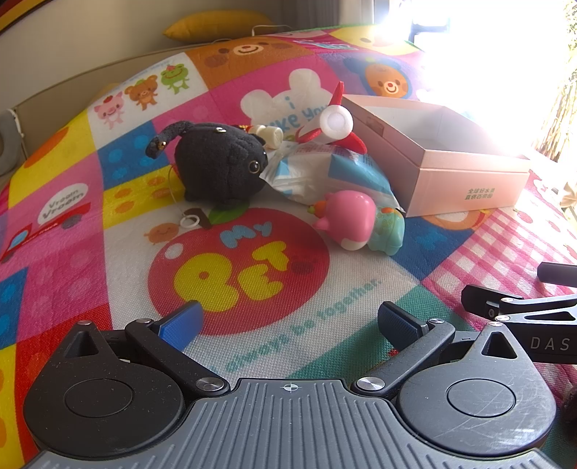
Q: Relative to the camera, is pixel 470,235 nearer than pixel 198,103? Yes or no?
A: Yes.
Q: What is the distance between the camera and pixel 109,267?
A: 18.0 cm.
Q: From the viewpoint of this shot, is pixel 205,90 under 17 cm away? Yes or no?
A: No.
